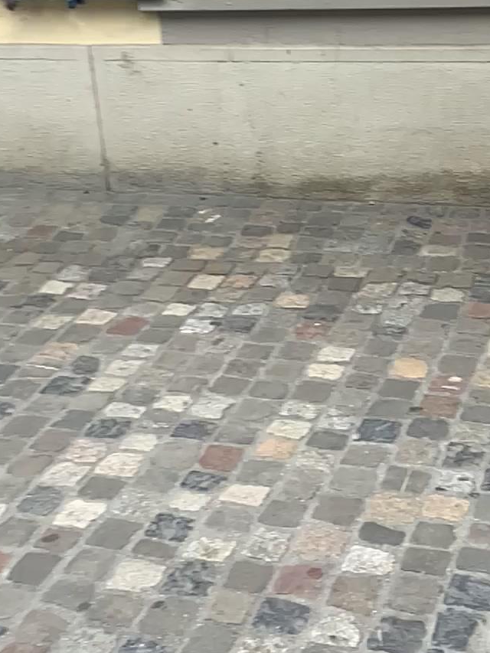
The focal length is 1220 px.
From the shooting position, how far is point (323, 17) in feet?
12.6

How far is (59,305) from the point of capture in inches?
136

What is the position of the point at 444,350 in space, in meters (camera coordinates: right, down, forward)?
(0.50, 0.06, 3.02)

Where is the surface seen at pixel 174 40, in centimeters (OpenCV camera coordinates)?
(-23, -92, 396)

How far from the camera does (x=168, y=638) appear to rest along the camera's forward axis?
7.04 feet

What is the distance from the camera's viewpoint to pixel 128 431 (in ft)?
9.17

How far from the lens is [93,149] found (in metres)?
4.20

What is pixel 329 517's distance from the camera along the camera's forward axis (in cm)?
244

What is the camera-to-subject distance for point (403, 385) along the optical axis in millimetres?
2887

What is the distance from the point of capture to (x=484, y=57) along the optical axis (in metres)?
3.72

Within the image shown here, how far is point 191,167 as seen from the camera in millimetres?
4178
